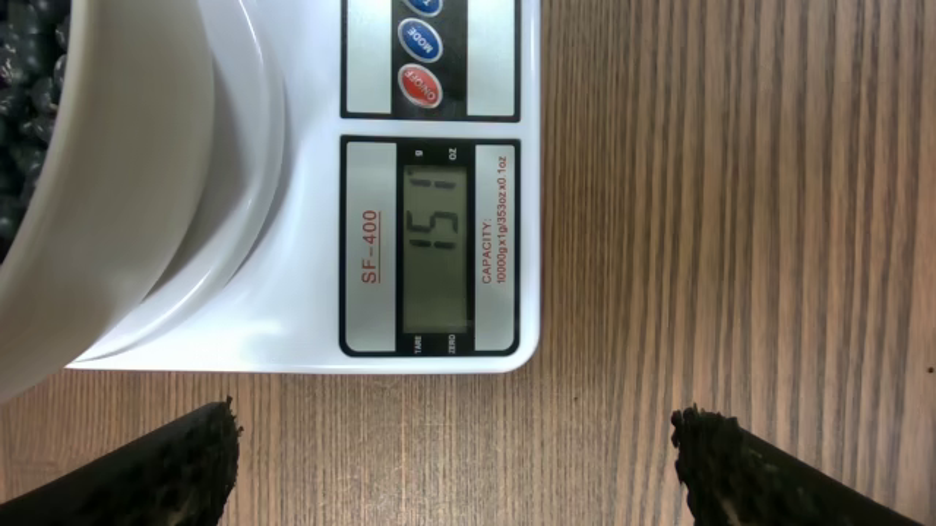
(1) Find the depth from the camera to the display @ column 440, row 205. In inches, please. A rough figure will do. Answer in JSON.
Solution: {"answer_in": 6}
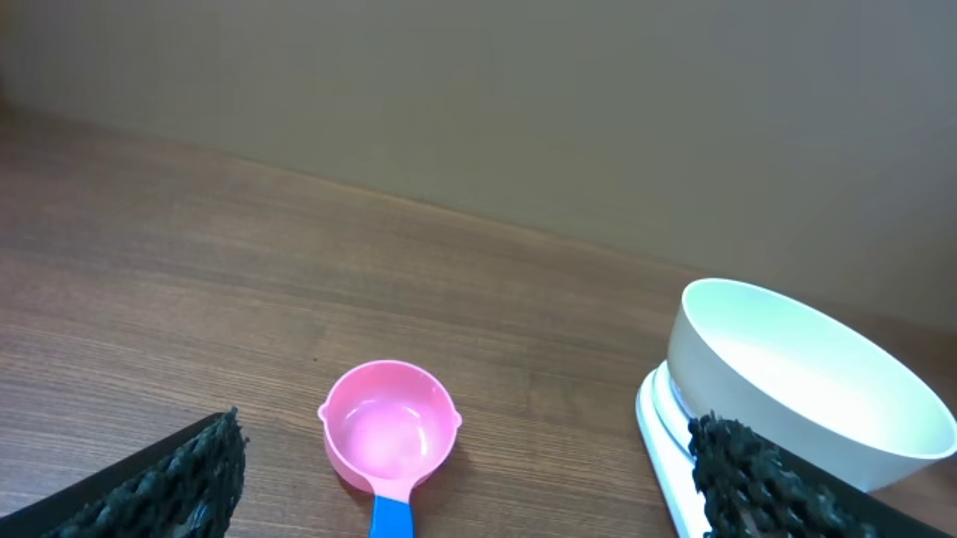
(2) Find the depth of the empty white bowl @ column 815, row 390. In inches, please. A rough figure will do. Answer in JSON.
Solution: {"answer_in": 14}
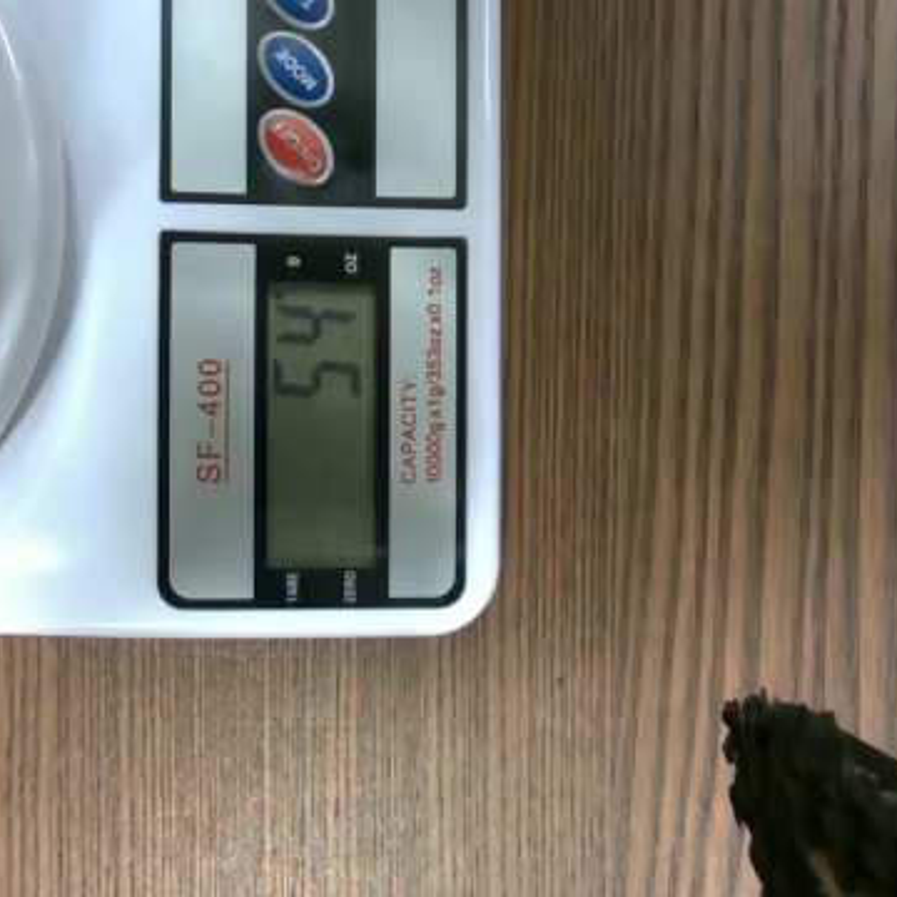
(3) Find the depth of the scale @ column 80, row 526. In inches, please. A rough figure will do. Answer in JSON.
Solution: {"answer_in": 6}
